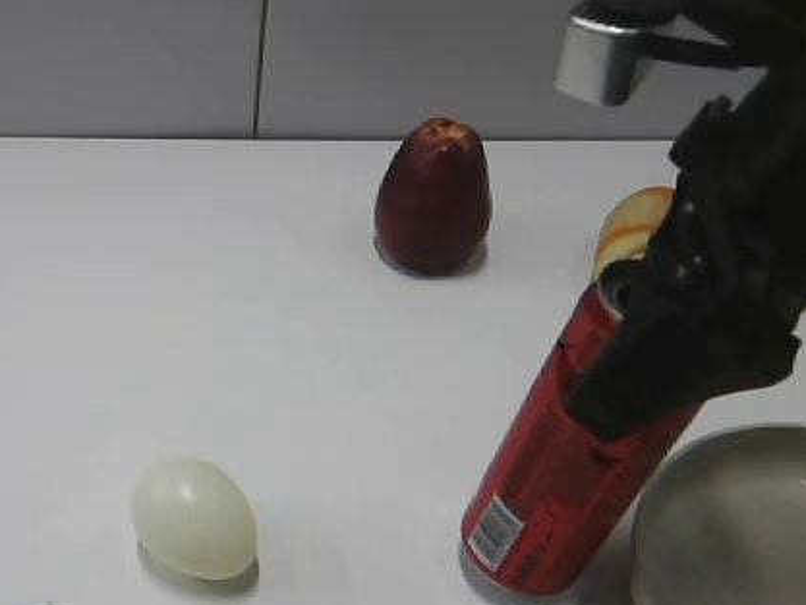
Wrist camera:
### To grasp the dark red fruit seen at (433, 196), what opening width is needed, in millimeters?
64 mm

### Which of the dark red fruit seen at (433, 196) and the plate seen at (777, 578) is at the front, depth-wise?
the plate

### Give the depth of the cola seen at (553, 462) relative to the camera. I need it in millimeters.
338 mm

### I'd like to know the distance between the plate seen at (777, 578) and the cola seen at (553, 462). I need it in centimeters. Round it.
14 cm

